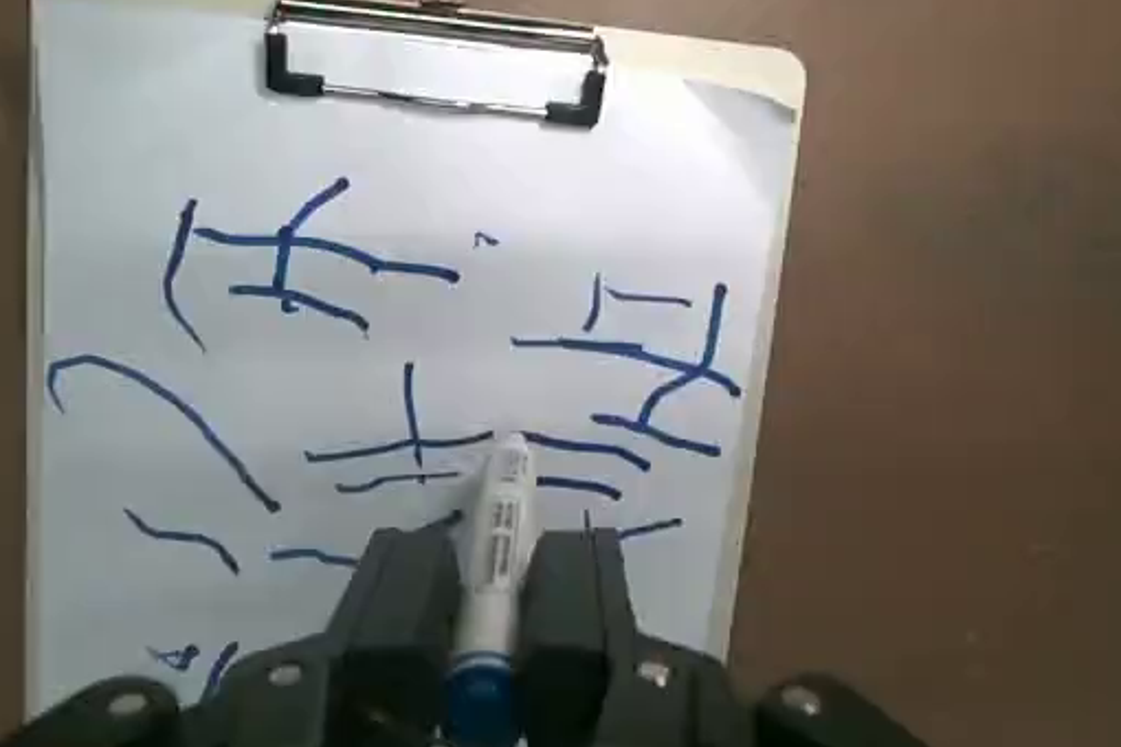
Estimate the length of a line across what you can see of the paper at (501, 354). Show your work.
Real span: about 21.7 cm
Endpoints: (42, 351), (765, 357)
Span in the image = sqrt((765 - 42)^2 + (357 - 351)^2) = 723 px
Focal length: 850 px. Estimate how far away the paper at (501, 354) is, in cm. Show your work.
Depth = focal length * real span / span in the image = 850 * 21.7 / 723 = 25.5 cm
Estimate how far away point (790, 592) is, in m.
0.29
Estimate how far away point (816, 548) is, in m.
0.29
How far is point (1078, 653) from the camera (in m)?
0.30
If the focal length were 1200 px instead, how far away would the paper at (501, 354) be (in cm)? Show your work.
Depth = focal length * real span / span in the image = 1200 * 21.7 / 723 = 36.0 cm
